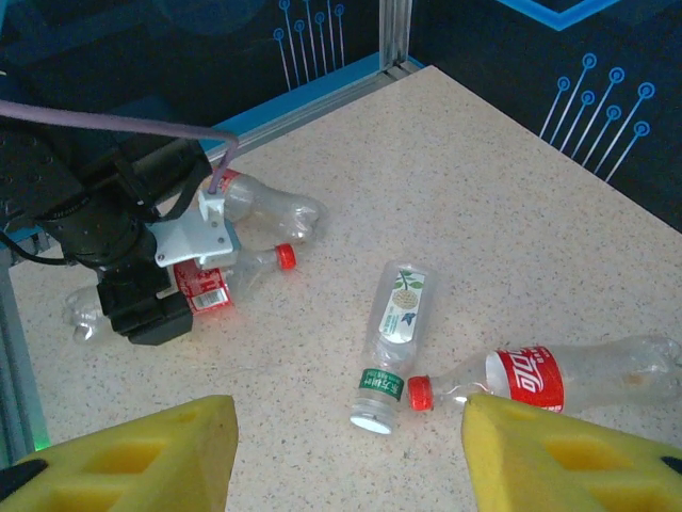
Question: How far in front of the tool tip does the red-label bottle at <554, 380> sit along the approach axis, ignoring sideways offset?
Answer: 20.1cm

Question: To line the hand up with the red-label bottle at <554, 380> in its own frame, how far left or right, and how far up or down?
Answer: right 17.6cm and down 17.3cm

